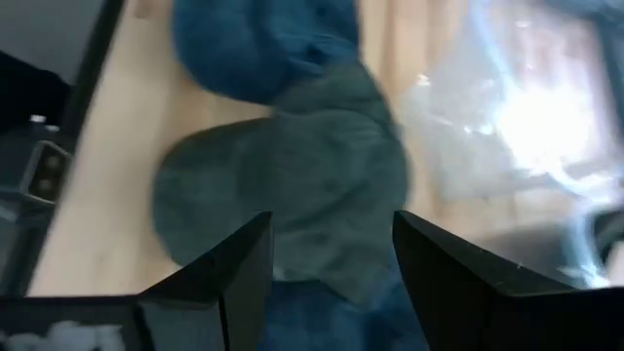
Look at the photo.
**Is the gripper to the left of the grey-green cap seen at <292, 195> in the image? Reply YES or NO.**
NO.

**How far should the end effector advance along its axis to be level with the grey-green cap seen at <292, 195>? Answer in a sentence.**
Ignoring sideways offset, the grey-green cap seen at <292, 195> is ahead of the fingertips along the gripper's axis by 0.120 m.

